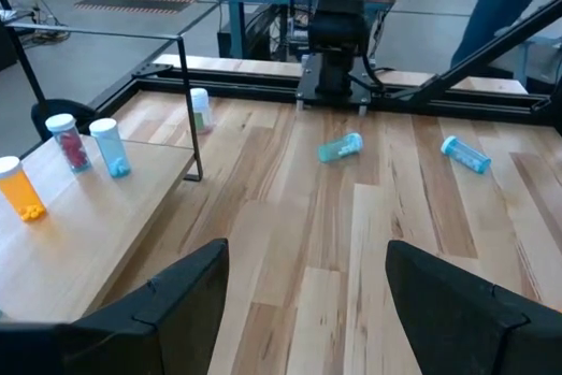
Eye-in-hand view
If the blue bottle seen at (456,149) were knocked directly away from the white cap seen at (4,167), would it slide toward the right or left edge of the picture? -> right
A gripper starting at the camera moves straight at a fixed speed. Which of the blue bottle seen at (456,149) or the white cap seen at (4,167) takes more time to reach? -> the blue bottle
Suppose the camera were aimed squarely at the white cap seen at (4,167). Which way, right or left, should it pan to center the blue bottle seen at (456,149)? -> right
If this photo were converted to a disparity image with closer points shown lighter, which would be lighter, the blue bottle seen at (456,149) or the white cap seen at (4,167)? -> the white cap
